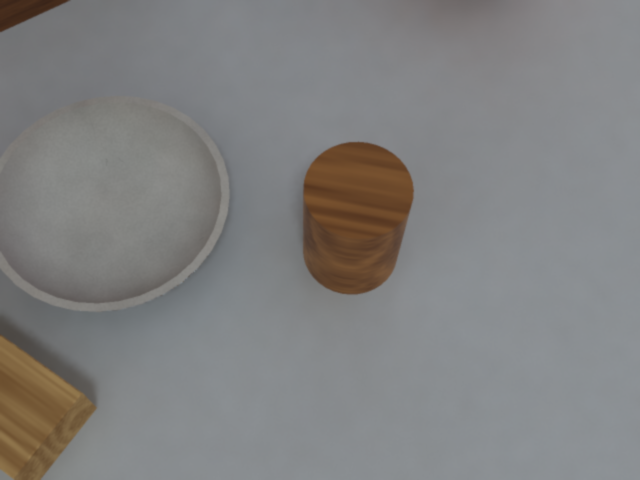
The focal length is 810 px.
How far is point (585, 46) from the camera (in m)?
0.354
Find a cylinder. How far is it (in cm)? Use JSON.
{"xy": [355, 216], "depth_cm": 26.1}
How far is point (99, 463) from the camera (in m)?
0.274
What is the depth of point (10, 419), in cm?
25.8
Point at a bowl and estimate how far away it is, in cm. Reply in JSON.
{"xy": [109, 203], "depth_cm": 31.2}
